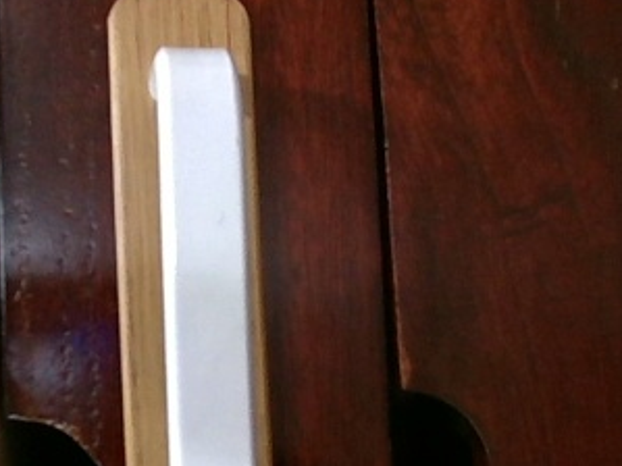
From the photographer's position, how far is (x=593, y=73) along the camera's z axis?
190 millimetres

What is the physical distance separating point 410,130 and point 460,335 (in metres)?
0.046

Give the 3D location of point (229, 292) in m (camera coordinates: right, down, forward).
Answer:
(-0.014, 0.010, 0.139)

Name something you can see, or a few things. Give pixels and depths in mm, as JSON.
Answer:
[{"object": "pale wood strip", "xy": [142, 240], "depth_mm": 161}]

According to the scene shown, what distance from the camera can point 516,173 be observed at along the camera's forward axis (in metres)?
0.184

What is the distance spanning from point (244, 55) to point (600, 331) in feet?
0.331

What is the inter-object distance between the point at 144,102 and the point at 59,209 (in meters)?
0.028

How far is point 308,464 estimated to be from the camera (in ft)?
0.551

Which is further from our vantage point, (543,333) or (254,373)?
(543,333)

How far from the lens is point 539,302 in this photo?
18.3cm

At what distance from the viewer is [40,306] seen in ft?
0.533

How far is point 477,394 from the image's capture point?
17.7 cm

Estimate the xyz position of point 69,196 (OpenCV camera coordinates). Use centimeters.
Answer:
(-5.0, -0.7, 16.4)

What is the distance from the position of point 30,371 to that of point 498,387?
100 mm

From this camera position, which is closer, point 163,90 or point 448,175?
point 163,90

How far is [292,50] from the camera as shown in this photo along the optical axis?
175 millimetres

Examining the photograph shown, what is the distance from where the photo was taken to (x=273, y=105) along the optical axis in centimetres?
17.3

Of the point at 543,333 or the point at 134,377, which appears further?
the point at 543,333
